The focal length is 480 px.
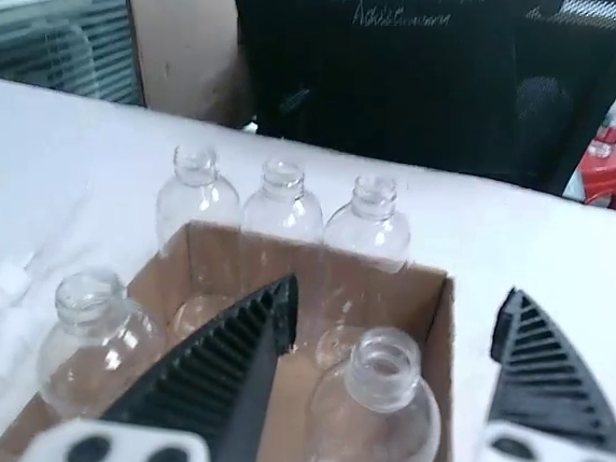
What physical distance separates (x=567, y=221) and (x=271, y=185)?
303mm

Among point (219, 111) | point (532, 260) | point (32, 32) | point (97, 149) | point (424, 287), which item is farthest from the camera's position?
point (219, 111)

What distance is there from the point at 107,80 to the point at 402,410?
121.2cm

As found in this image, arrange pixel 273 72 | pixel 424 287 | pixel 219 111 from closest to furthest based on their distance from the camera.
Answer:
pixel 424 287
pixel 273 72
pixel 219 111

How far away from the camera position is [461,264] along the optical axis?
0.348 m

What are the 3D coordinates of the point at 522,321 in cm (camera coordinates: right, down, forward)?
(4.8, 2.0, 10.6)

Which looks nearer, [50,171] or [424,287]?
[424,287]

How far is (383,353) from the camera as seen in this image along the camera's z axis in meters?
0.139

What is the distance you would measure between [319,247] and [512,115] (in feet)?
1.330

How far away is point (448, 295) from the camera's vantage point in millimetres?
240

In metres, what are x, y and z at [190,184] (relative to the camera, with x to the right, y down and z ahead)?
(-0.053, -0.021, 0.221)

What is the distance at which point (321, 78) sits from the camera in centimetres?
58.5

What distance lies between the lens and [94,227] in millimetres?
357

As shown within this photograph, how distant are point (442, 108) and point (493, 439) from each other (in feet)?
1.703

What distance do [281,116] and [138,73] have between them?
564 mm

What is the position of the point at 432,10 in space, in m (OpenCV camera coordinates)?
(0.118, -0.210, 0.455)

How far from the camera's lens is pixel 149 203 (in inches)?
15.25

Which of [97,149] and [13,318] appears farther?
[97,149]

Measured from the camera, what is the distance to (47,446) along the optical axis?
0.242ft

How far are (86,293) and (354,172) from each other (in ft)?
1.068

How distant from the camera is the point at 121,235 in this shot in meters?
0.352

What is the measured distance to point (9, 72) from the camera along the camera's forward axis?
951 millimetres

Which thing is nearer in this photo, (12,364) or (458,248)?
(12,364)
